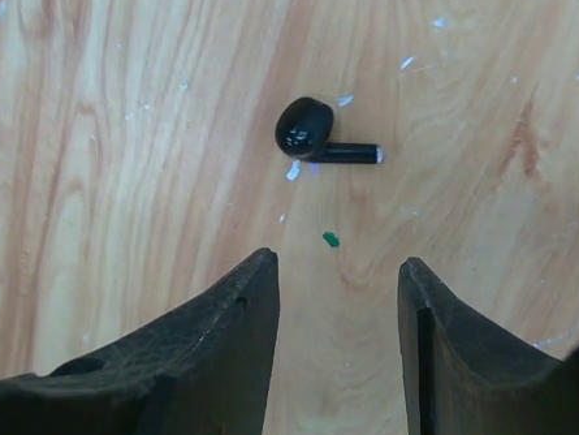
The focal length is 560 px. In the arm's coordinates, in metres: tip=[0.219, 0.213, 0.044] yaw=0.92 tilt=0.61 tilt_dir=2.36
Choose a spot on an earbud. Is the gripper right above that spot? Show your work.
Earbud: at (305, 125)
Spot straight below the gripper: (333, 233)
Gap right in the picture ~ -0.007 m
Gap up in the picture ~ 0.035 m
Picture right, in the arm's axes = (cos(yaw), sin(yaw)) = (cos(0.92), sin(0.92)) = (0.606, 0.796)
Picture up, in the arm's axes = (-sin(yaw), cos(yaw)) = (-0.796, 0.606)
Move = gap right * picture right + gap up * picture up = -0.007 * (0.606, 0.796) + 0.035 * (-0.796, 0.606) = (-0.032, 0.016) m
Target = tip + move = (0.219, 0.213) + (-0.032, 0.016) = (0.187, 0.229) m
Length of the move = sqrt((-0.032)**2 + 0.016**2) = 0.036 m
Lined up (within 0.02 m)? 0.036 >= 0.02, so no
